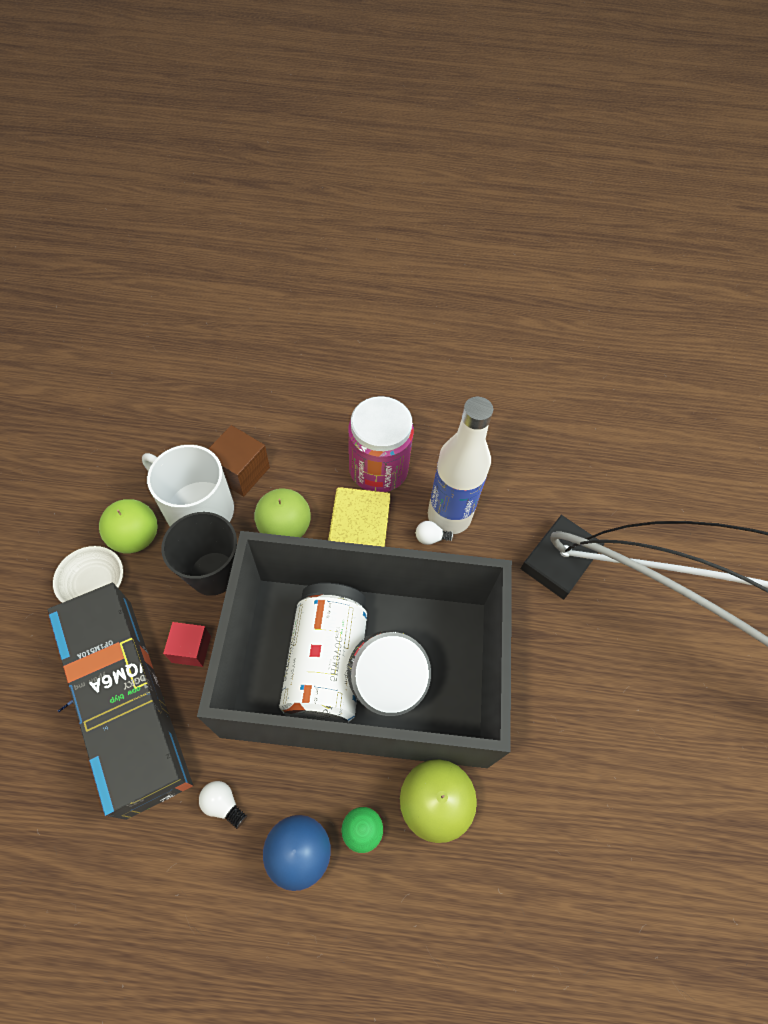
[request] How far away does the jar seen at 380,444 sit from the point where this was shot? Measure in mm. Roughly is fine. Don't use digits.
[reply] Seven hundred eighty-one millimetres.
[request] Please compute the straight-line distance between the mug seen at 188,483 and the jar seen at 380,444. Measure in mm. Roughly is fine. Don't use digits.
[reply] Two hundred seventy-six millimetres.
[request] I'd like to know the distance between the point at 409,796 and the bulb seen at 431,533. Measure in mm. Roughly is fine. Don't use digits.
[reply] Three hundred fourteen millimetres.
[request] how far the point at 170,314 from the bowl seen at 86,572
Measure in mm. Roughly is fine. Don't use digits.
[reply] Four hundred forty-six millimetres.
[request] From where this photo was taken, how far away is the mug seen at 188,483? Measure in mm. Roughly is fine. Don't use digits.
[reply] Eight hundred sixty-seven millimetres.
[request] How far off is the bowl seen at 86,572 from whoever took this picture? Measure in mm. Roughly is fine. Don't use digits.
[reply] Eight hundred three millimetres.
